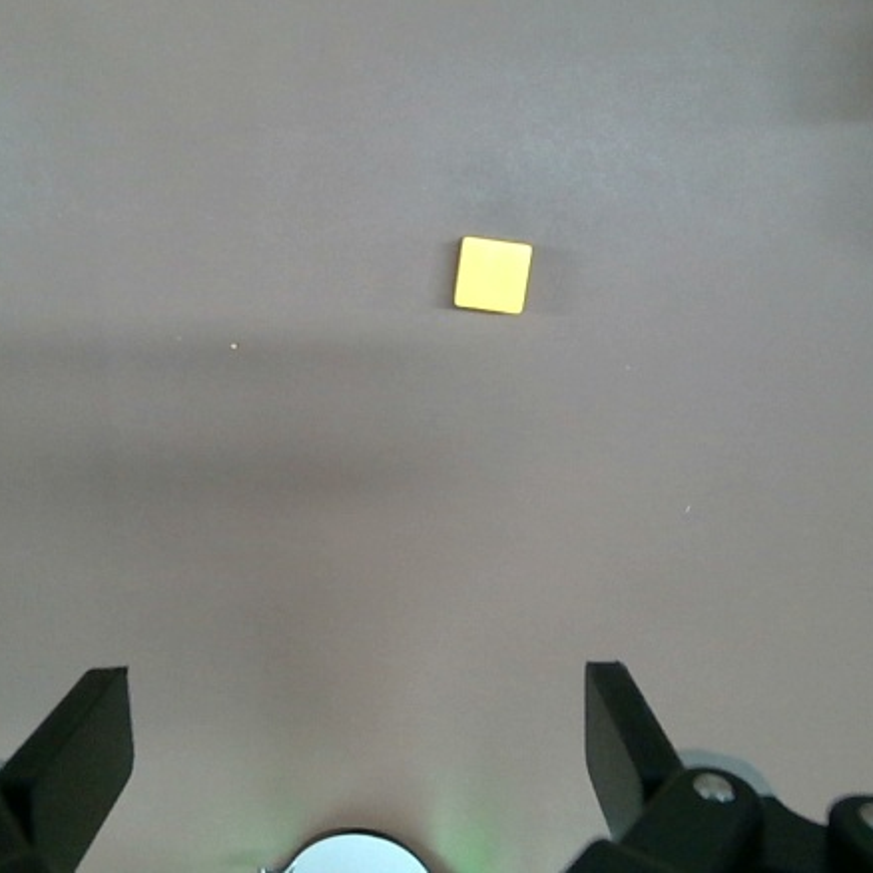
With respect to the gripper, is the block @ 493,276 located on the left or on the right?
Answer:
right
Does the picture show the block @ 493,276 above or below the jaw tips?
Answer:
above
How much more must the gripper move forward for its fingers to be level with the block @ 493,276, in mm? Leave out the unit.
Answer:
409
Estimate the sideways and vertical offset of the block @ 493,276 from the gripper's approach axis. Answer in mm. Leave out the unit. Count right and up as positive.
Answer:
(75, 101)
